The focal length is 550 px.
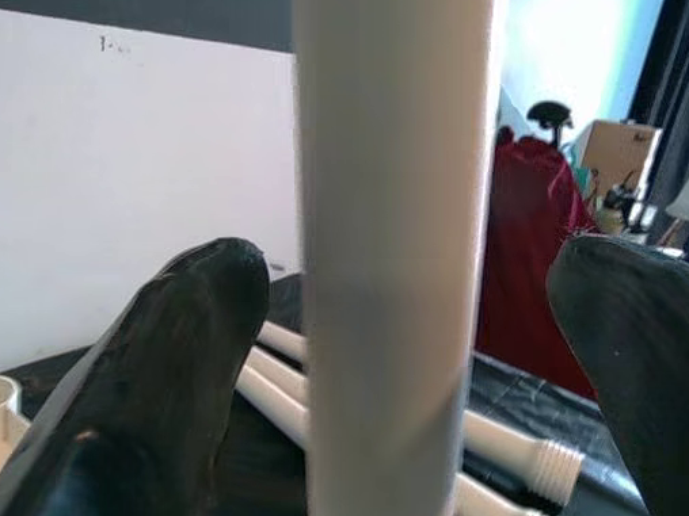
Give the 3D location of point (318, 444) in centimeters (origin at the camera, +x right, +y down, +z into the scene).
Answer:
(-0.4, 3.4, 9.9)

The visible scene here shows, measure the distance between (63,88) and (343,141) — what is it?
567 millimetres

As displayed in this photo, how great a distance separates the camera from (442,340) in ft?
0.28

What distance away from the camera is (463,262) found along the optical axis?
3.23 inches

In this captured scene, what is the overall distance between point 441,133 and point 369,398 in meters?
0.04

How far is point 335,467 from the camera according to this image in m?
0.10

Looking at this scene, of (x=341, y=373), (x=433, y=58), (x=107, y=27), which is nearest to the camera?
(x=433, y=58)

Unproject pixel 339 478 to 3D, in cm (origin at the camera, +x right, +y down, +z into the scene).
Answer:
(-0.1, 3.9, 9.8)

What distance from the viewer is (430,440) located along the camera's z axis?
9.1cm

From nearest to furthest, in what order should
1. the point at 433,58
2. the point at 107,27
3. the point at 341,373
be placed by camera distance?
the point at 433,58
the point at 341,373
the point at 107,27

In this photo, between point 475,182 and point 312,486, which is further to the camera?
point 312,486

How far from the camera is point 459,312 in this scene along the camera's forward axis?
85 millimetres

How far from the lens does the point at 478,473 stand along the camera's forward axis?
0.55 metres

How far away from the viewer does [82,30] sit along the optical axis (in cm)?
54.3

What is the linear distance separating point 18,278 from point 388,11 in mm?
598

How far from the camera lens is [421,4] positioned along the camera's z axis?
65 millimetres

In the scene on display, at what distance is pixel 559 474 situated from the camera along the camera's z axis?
49.7 cm

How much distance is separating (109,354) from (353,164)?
0.04 meters

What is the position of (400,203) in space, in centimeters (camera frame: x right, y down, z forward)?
(0.8, -0.8, 7.7)

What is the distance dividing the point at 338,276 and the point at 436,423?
0.03m

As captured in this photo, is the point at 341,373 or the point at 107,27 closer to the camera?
the point at 341,373

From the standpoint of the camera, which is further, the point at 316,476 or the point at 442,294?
the point at 316,476
